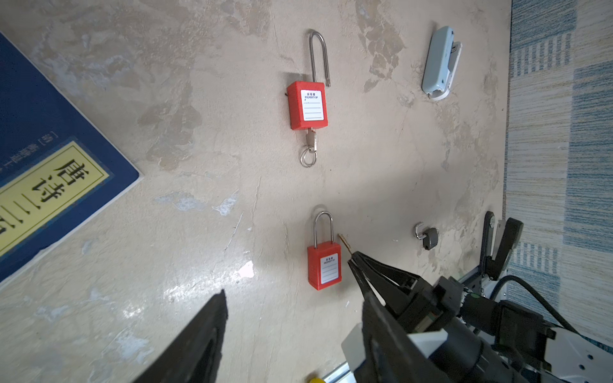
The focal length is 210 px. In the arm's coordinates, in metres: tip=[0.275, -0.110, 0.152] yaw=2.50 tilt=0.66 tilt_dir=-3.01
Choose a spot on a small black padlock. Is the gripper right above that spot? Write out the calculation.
Small black padlock: at (428, 236)
Spot straight below the gripper: (223, 236)
Offset right in the picture ≈ 0.360 m
Offset up in the picture ≈ -0.043 m
Picture right, in the arm's axes = (cos(yaw), sin(yaw)) = (cos(2.50), sin(2.50)) = (-0.801, 0.598)
Picture up, in the arm's axes = (-sin(yaw), cos(yaw)) = (-0.598, -0.801)
Move = offset right · picture right + offset up · picture up = 0.360 · (-0.801, 0.598) + (-0.043) · (-0.598, -0.801) = (-0.263, 0.250) m
New position = tip + move = (0.275, -0.110) + (-0.263, 0.250) = (0.012, 0.140) m
Length of the move = √((-0.263)² + 0.250²) = 0.363 m
Lined up (within 0.02 m)? 0.363 ≥ 0.02, so no
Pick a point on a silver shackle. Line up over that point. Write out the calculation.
Silver shackle: at (322, 213)
Spot straight below the gripper: (223, 236)
Offset right in the picture ≈ 0.121 m
Offset up in the picture ≈ 0.013 m
Picture right, in the arm's axes = (cos(yaw), sin(yaw)) = (cos(2.50), sin(2.50)) = (-0.801, 0.598)
Picture up, in the arm's axes = (-sin(yaw), cos(yaw)) = (-0.598, -0.801)
Move = offset right · picture right + offset up · picture up = 0.121 · (-0.801, 0.598) + 0.013 · (-0.598, -0.801) = (-0.105, 0.062) m
New position = tip + move = (0.275, -0.110) + (-0.105, 0.062) = (0.170, -0.048) m
Length of the move = √((-0.105)² + 0.062²) = 0.122 m
Already lined up (within 0.02 m)? 0.122 ≥ 0.02, so no
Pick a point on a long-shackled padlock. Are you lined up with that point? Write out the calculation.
Long-shackled padlock: at (305, 93)
Spot straight below the gripper: (223, 236)
Offset right in the picture ≈ 0.080 m
Offset up in the picture ≈ 0.140 m
Picture right, in the arm's axes = (cos(yaw), sin(yaw)) = (cos(2.50), sin(2.50)) = (-0.801, 0.598)
Picture up, in the arm's axes = (-sin(yaw), cos(yaw)) = (-0.598, -0.801)
Move = offset right · picture right + offset up · picture up = 0.080 · (-0.801, 0.598) + 0.140 · (-0.598, -0.801) = (-0.148, -0.064) m
New position = tip + move = (0.275, -0.110) + (-0.148, -0.064) = (0.127, -0.174) m
Length of the move = √((-0.148)² + (-0.064)²) = 0.161 m
Lined up (within 0.02 m)? 0.161 ≥ 0.02, so no
